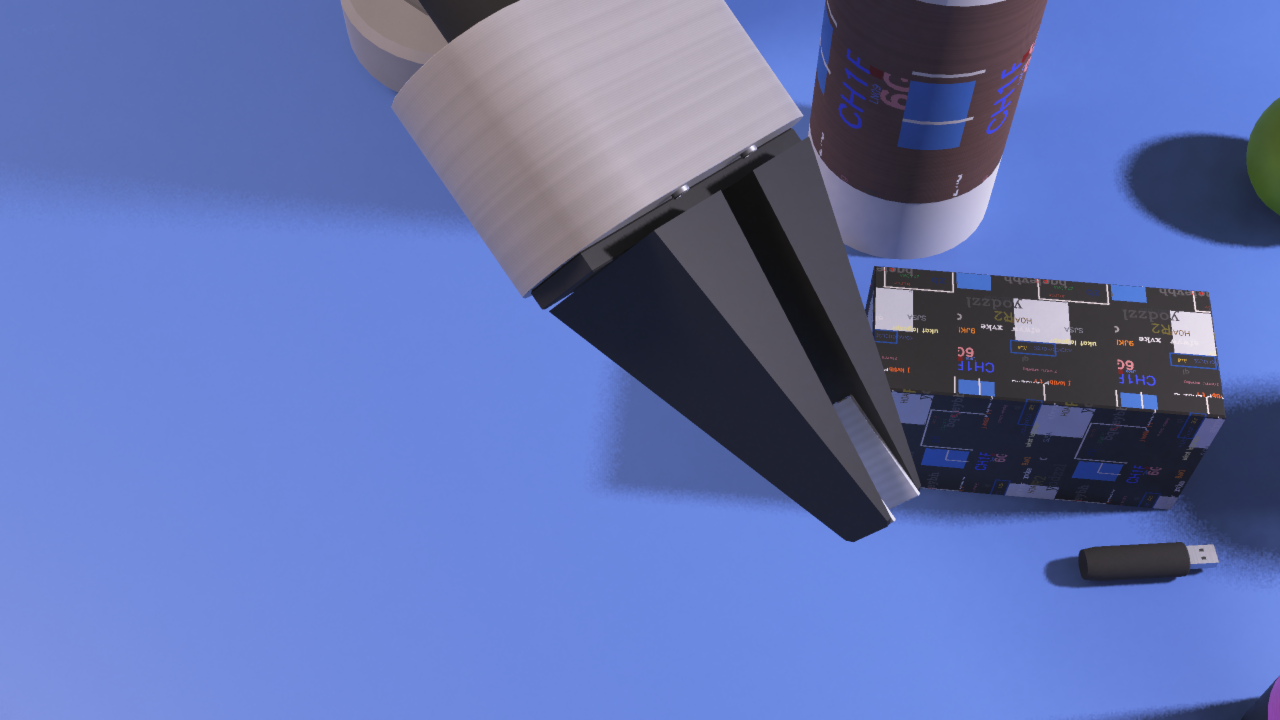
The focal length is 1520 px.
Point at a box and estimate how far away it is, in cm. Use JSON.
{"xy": [1049, 384], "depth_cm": 57.1}
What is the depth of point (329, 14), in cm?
78.7
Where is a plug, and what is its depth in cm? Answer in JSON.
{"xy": [1144, 561], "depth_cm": 59.8}
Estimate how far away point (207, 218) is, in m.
0.712
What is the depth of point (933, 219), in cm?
67.4
